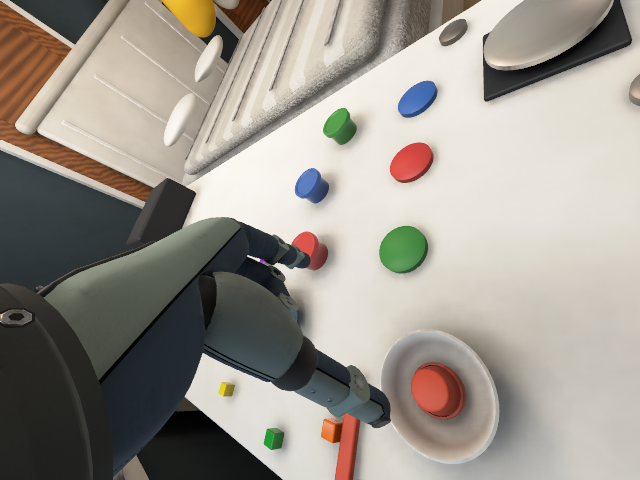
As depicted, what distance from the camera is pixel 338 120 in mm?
476

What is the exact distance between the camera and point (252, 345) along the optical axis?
76 mm

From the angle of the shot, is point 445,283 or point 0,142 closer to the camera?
point 445,283

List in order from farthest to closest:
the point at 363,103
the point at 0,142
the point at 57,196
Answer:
1. the point at 57,196
2. the point at 0,142
3. the point at 363,103

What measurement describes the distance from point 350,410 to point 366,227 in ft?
0.976

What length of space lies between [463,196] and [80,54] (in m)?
2.796

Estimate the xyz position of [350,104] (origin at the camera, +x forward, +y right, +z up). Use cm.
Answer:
(53.9, 6.3, 27.9)

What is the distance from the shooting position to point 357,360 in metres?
0.310

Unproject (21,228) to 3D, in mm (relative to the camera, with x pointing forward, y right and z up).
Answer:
(1754, -2000, 77)

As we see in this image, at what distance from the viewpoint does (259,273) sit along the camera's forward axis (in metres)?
0.142

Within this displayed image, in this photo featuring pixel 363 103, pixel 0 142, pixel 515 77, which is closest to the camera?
pixel 515 77

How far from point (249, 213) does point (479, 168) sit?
51.0 centimetres

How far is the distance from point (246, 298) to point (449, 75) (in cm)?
45.6

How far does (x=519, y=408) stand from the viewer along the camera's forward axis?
204 millimetres

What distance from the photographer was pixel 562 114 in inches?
10.38

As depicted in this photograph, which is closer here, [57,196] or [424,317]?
[424,317]

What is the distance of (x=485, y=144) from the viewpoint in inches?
12.08

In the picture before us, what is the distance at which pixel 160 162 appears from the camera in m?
2.217

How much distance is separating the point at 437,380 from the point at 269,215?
0.459m

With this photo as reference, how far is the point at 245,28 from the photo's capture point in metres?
3.116

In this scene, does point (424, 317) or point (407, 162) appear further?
point (407, 162)

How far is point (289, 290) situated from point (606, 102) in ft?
1.413

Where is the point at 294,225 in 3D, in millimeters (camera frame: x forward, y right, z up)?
(506, -49, 28)
